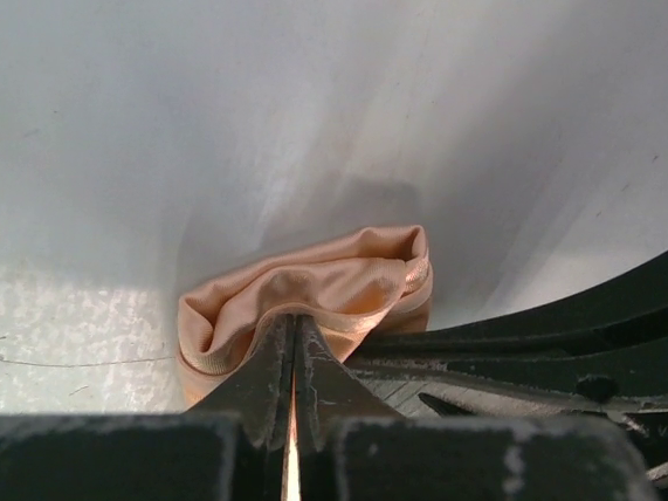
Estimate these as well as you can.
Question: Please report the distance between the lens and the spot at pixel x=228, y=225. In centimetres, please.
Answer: The camera is 12.8 cm from the spot at pixel x=228, y=225.

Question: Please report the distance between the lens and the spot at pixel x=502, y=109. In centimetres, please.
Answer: The camera is 15.3 cm from the spot at pixel x=502, y=109.

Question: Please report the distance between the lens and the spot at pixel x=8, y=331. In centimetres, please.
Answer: The camera is 11.4 cm from the spot at pixel x=8, y=331.

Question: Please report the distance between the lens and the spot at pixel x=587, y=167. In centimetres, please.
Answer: The camera is 19.2 cm from the spot at pixel x=587, y=167.

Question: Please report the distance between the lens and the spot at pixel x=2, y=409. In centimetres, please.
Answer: The camera is 12.5 cm from the spot at pixel x=2, y=409.

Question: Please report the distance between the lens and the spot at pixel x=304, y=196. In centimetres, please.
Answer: The camera is 13.5 cm from the spot at pixel x=304, y=196.

